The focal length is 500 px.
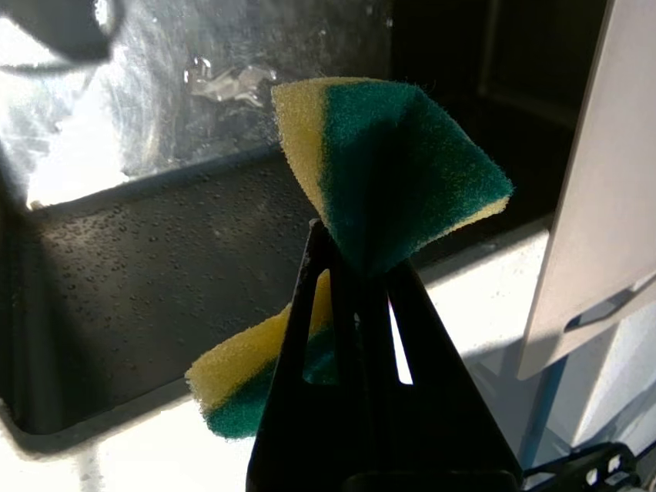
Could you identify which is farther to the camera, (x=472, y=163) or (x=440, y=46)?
(x=440, y=46)

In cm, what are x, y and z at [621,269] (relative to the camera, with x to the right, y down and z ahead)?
(25.4, 2.0, 43.9)

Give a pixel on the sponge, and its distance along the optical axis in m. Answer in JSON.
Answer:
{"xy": [386, 168], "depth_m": 0.106}

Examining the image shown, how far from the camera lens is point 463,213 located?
0.103m

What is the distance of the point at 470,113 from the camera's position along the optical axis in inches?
20.94

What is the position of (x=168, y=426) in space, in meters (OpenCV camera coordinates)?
(-0.079, 0.089, 0.240)

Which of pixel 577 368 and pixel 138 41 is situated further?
pixel 577 368

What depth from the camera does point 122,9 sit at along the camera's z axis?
34.3cm

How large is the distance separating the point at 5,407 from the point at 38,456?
0.095 ft

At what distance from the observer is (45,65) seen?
0.330 meters

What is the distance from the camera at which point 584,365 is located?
1.878 feet

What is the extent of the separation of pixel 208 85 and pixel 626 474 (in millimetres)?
678

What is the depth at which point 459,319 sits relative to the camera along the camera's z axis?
0.336 metres

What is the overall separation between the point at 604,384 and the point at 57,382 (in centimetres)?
57.4

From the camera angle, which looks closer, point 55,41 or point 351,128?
point 351,128

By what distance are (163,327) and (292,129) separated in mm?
203

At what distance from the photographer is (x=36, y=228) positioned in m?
0.362

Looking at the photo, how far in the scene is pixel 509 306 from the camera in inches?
14.50
